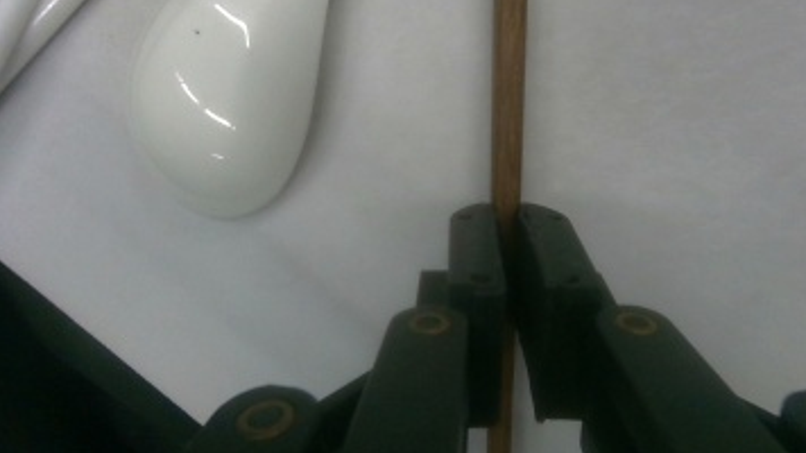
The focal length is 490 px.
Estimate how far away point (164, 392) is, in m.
0.130
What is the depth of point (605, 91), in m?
0.106
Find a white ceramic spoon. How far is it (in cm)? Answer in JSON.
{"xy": [227, 69], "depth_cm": 11.4}
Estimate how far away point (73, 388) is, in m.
0.142
